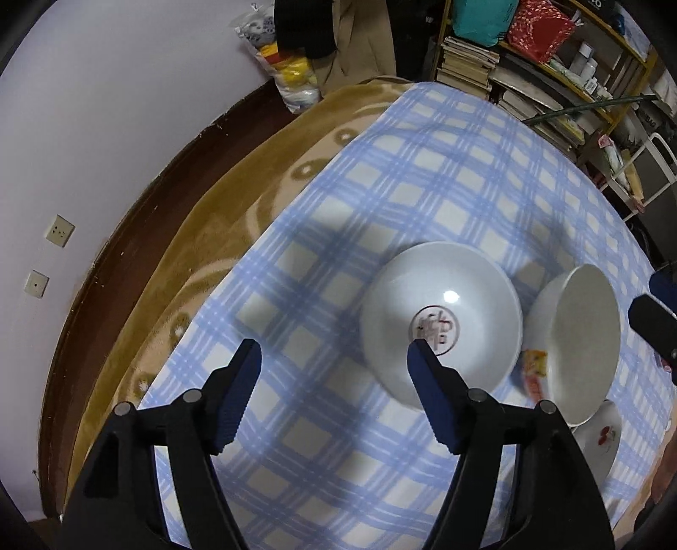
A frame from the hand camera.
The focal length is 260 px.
proximity winner the plastic bag near (287, 72) vs the blue checked cloth near (422, 202): the blue checked cloth
estimated depth of the red emblem near (440, 326): 19 cm
camera depth of the spot at pixel (333, 401): 18 cm
the spot at pixel (384, 354) distance from viewpoint: 17 cm
